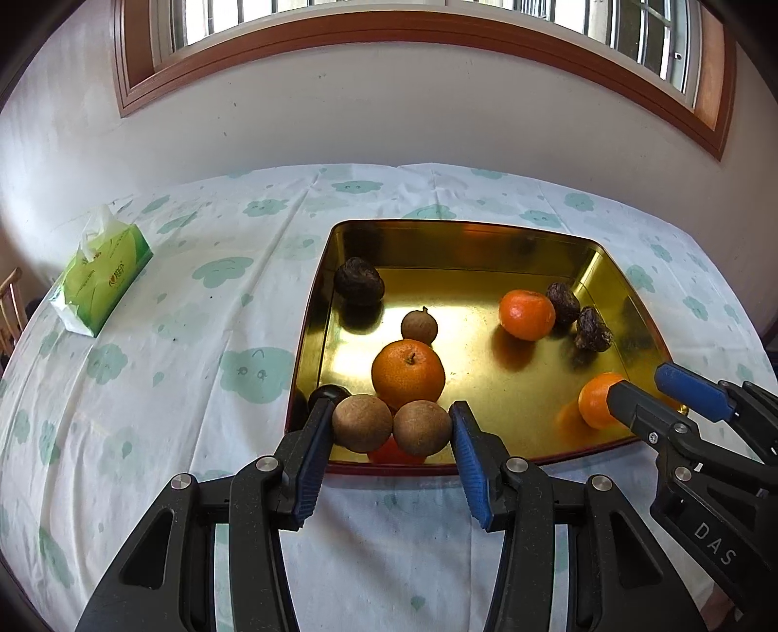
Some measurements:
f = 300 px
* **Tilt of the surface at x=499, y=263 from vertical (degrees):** 3 degrees
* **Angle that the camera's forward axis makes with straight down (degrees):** 41 degrees
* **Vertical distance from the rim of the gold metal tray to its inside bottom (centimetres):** 5 centimeters
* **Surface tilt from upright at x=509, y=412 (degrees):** 90 degrees
